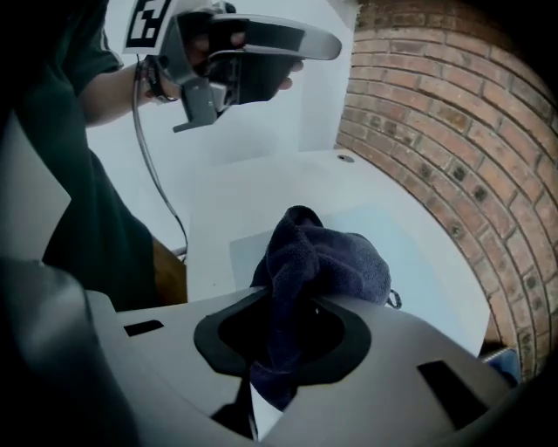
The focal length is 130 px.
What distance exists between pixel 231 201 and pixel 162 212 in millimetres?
675

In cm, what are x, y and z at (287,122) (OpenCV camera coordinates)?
(1.6, -40.7, 46.2)

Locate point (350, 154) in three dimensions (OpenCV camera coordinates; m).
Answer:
(0.284, -0.287, 0.483)

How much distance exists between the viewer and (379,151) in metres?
0.386

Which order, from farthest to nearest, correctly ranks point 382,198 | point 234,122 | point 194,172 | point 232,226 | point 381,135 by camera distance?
point 194,172, point 234,122, point 381,135, point 382,198, point 232,226

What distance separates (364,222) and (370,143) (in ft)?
1.240

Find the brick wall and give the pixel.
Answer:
(452, 132)

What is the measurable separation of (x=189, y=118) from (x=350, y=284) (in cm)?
22.8

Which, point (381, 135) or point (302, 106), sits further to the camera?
point (302, 106)

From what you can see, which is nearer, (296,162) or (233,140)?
(296,162)

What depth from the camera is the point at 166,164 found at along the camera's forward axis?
1.437 feet

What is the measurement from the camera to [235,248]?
0.687 feet

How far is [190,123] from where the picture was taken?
0.365 feet

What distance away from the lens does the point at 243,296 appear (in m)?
0.083

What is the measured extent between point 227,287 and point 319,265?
0.144 metres

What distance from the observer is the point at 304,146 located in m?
0.557

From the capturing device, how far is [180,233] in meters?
0.753

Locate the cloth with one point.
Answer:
(328, 257)

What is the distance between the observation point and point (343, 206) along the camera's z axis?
27.9 centimetres
